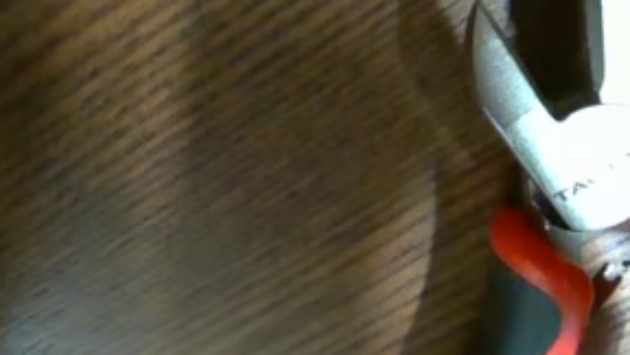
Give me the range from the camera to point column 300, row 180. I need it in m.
0.087 m.

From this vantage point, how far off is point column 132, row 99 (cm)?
8.1 cm.

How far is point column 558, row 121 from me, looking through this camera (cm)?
7.6 cm.

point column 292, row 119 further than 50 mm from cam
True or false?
True.

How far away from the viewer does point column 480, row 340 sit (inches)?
4.0 in.

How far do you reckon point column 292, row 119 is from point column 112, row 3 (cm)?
2.4 cm.

